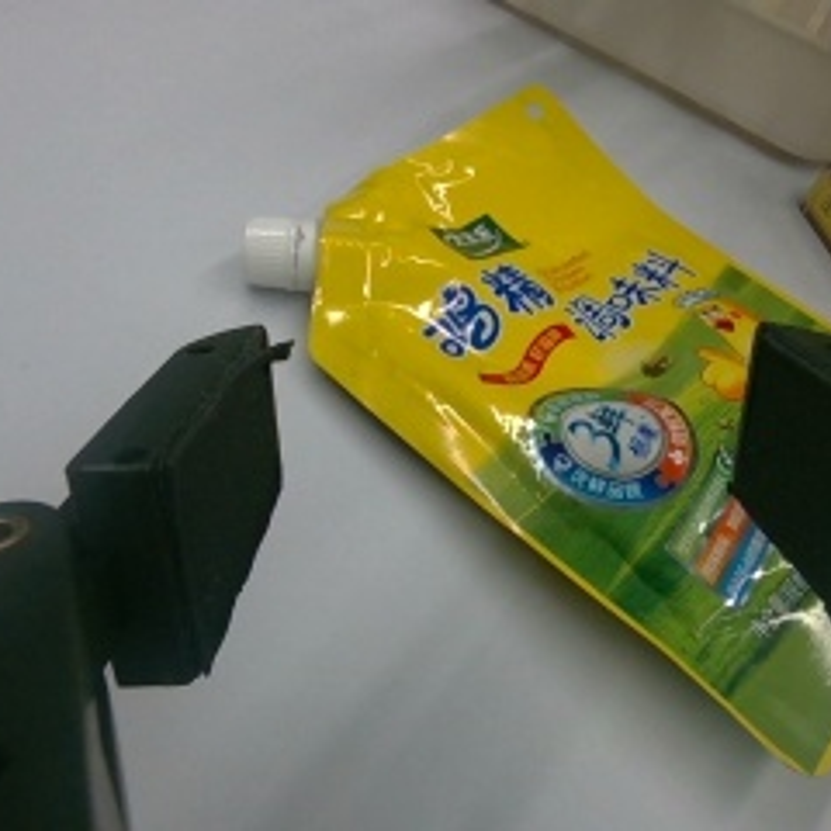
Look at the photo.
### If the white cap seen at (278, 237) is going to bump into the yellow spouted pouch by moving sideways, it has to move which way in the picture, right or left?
right

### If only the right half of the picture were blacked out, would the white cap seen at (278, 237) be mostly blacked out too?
no

